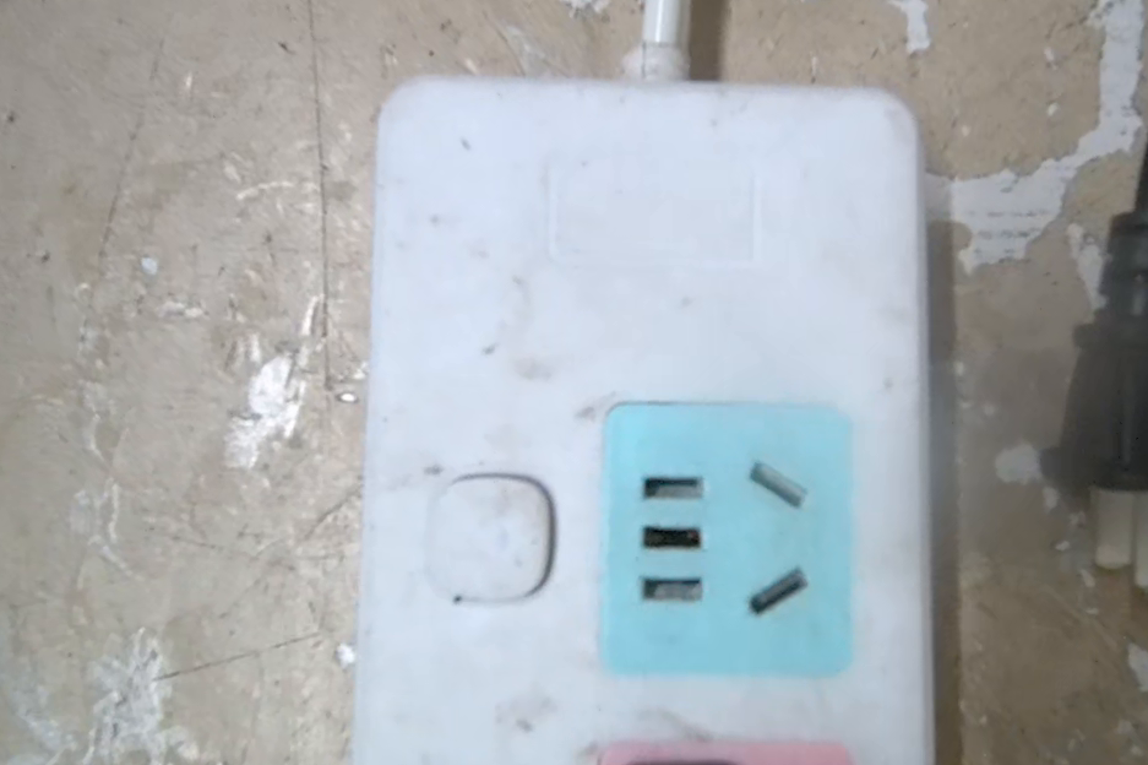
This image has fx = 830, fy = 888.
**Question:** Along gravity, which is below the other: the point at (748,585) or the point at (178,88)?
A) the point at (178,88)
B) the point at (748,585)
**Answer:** A)

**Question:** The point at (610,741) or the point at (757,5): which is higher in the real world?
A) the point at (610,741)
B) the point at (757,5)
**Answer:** A)

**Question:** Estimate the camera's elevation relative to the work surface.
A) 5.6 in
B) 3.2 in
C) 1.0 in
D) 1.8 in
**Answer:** A)

